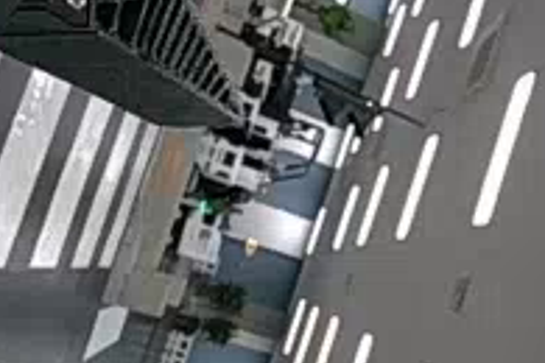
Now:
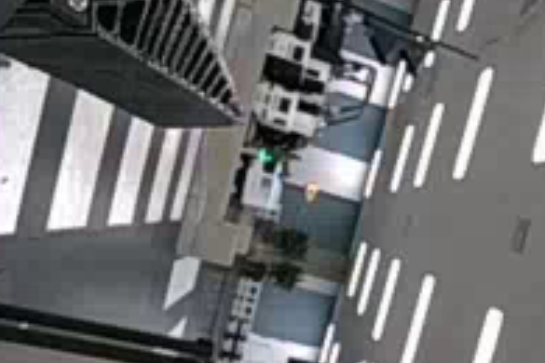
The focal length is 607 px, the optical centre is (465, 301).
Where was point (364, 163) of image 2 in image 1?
[308, 220]
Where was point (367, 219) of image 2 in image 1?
[308, 276]
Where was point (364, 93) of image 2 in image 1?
[311, 152]
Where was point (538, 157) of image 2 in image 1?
[478, 220]
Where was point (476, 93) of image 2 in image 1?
[421, 158]
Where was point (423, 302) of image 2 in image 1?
[360, 361]
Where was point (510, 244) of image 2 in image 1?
[448, 303]
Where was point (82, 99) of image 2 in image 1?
[15, 132]
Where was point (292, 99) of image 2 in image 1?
[237, 153]
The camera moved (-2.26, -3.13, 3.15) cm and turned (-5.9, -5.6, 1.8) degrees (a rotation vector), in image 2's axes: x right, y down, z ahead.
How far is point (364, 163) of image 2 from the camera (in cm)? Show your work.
Match in image 1: (308, 220)
Lens distortion: small
Without the rotation = (308, 220) rotated by (5.9, 5.6, -1.8) degrees = (364, 162)
Disparity in y = 162 − 163 = -1 px, too small to triangulate
Depth ≈ 1142.8 cm
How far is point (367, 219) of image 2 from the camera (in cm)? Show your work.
Match in image 1: (308, 276)
Lens distortion: small
Without the rotation = (308, 276) rotated by (5.9, 5.6, -1.8) degrees = (367, 218)
Disparity in y = 218 − 219 = -1 px, too small to triangulate
Depth ≈ 1156.9 cm
